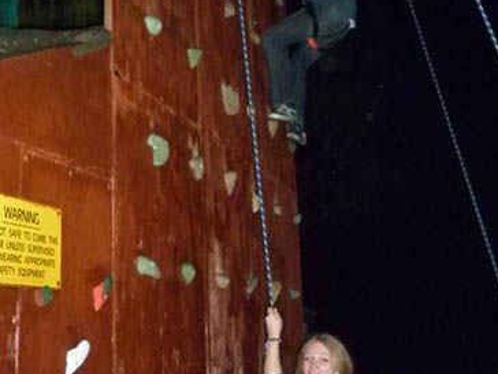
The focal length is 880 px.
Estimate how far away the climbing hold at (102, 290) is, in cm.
338.3
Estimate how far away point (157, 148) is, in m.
4.02
